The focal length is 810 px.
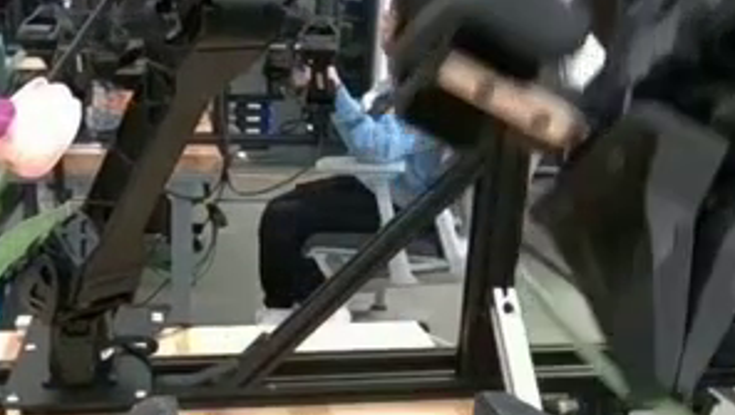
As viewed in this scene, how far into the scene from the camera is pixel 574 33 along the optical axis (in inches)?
9.81

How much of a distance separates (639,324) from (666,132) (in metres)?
0.06

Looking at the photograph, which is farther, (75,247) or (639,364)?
(75,247)

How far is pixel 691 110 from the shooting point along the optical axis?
26.1 centimetres

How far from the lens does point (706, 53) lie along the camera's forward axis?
26.0cm

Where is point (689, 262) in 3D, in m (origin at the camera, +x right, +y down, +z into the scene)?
(0.091, 0.017, 0.244)

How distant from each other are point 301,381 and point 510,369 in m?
0.18

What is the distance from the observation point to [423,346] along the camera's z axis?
811 millimetres

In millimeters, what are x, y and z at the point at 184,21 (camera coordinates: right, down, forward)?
(-113, -113, 493)

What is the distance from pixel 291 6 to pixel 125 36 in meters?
0.11

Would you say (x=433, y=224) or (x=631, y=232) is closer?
(x=631, y=232)

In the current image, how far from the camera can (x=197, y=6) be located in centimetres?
48.6

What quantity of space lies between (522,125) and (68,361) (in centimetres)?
51.3

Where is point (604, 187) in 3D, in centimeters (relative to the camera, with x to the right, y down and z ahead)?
(7.1, -0.5, 26.0)

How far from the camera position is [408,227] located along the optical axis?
2.297 ft

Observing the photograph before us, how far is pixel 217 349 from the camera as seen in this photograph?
78.6cm

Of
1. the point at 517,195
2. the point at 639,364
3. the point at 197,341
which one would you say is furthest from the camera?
the point at 197,341

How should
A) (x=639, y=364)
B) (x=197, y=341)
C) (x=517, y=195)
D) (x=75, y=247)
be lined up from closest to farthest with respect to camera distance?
(x=639, y=364) → (x=75, y=247) → (x=517, y=195) → (x=197, y=341)

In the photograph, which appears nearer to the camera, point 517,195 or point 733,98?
point 733,98

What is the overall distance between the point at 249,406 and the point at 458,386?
0.20 meters

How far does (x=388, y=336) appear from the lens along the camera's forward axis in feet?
2.79

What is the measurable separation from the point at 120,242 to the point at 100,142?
0.269ft

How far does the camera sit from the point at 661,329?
0.23m
